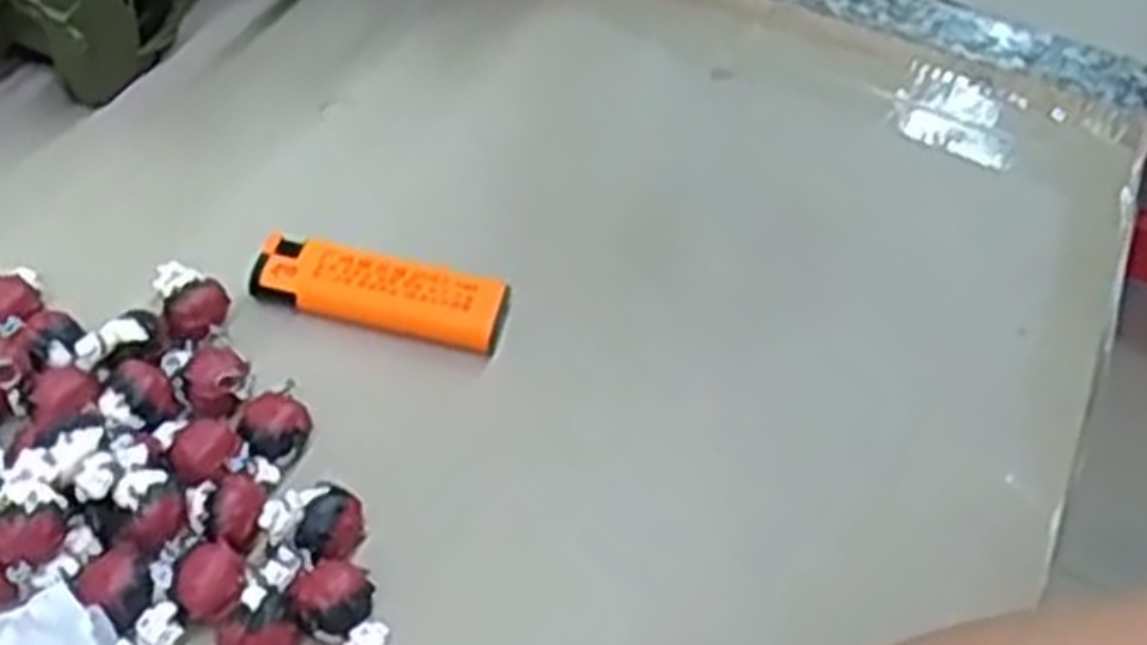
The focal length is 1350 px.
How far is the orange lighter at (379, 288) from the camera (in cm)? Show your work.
Opposite edges: (253, 263), (503, 323)
Actual size ≈ 8.1 cm
Apparent size = √((503 − 253)² + (323 − 263)²) = 257 px
Distance = focal length × actual size / apparent size = 1350 × 8.1 / 257 = 42.5 cm
